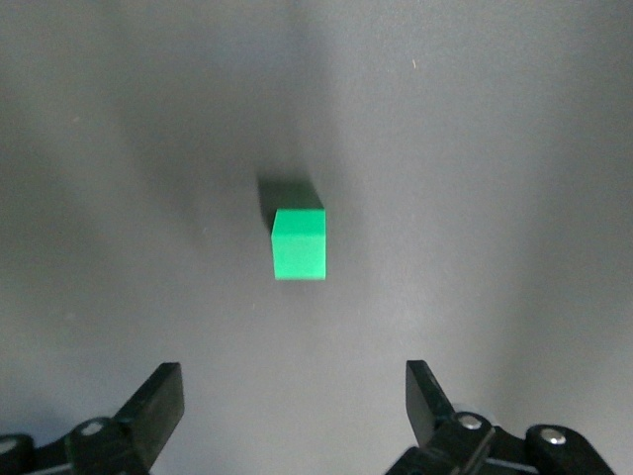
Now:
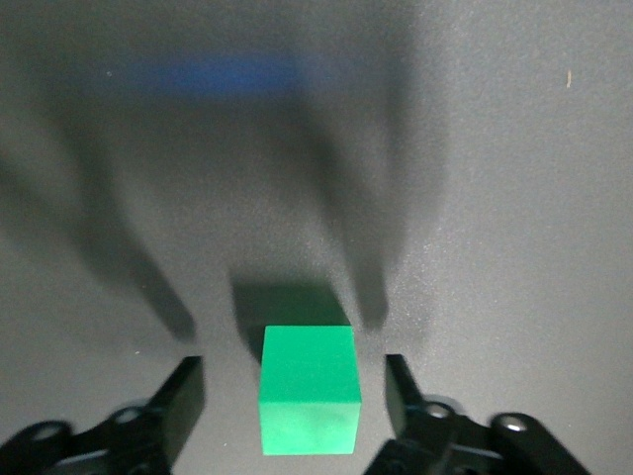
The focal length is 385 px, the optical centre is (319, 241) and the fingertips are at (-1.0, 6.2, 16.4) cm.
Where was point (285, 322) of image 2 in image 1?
[287, 206]
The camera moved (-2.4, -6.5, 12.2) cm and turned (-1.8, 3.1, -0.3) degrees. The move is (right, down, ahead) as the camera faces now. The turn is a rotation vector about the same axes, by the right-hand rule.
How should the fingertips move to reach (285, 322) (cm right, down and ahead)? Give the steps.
Match in image 1: (287, 206)
Lens distortion: small
Corrected for the turn = (287, 206) rotated by (1.8, -3.1, 0.3) degrees = (266, 193)
Parallax in y = 193 − 322 = -129 px
Pixels from centre = 193 − 241 = -48 px
Depth = (focal length × move down − pixels from centre × move ahead) ÷ parallax = (385 × (-6.5) − (-48) × 12.2) ÷ (-129) = (-2502.5 − (-585.6)) ÷ (-129) = -1916.9 ÷ (-129) = 14.9 cm
Right of the camera = (x − centre x) × depth ÷ focal length = (285 − 319) × 14.9 ÷ 385 = -1.3 cm
Down from the camera = (y − centre y) × depth ÷ focal length = (322 − 241) × 14.9 ÷ 385 = 3.1 cm
Offset = (right, down, depth) − fingertips = (-1.3, 3.1, 14.9) − (-1.0, 6.2, 16.4) = (-0.3, -3.1, -1.5) cm
Is that point where the fingertips would close? no
